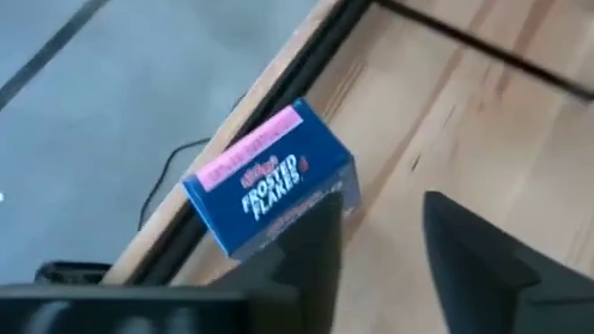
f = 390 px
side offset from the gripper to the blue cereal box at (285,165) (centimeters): left: 4.4
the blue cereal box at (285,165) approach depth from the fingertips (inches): 3.1
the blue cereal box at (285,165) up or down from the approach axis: down
